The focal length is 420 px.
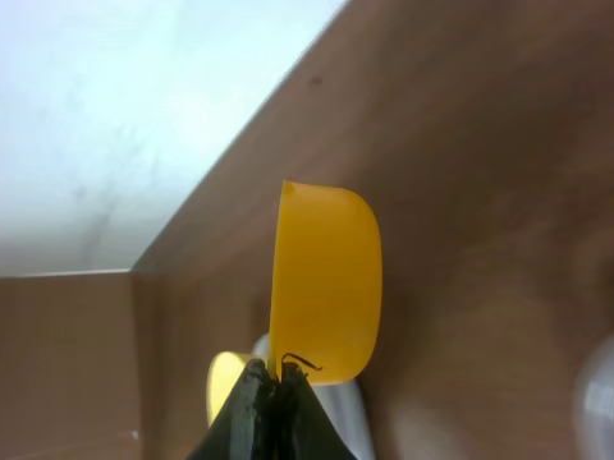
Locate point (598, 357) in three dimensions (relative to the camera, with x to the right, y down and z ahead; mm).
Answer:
(141, 62, 211)

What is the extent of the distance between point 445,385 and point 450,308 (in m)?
0.05

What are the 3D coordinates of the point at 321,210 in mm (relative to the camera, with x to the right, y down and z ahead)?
(4, -6, 119)

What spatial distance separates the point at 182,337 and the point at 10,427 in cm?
51.0

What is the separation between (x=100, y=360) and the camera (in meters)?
1.00

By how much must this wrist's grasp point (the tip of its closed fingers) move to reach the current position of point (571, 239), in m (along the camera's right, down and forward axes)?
(0.141, -0.030, 0.126)

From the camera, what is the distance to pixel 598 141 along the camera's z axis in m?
0.21

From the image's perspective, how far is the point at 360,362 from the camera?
11.4 cm

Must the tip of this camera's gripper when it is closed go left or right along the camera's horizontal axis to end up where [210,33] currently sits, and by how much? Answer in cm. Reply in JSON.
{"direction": "left", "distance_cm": 8.1}

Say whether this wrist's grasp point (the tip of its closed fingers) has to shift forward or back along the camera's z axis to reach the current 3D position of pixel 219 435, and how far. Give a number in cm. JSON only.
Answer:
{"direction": "back", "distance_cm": 3.4}

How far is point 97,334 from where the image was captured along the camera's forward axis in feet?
3.33

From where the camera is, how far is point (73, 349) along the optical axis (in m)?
0.98

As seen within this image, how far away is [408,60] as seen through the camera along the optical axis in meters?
0.31

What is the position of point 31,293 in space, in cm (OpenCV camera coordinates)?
(-67.7, 15.6, 96.8)

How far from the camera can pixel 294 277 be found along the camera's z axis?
0.351 ft

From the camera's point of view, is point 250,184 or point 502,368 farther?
point 250,184

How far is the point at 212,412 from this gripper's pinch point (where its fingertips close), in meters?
0.35

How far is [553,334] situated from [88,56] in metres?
0.41

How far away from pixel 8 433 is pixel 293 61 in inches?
39.16

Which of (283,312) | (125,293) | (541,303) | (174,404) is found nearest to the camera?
(283,312)

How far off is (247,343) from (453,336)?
30.8cm

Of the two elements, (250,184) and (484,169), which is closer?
(484,169)

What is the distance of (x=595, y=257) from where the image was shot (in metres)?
0.21

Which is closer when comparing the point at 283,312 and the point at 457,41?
the point at 283,312

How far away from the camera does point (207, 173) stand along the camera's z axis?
0.64 metres

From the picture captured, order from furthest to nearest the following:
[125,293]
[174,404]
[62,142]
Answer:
[125,293] → [174,404] → [62,142]

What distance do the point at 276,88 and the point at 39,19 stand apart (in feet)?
0.77
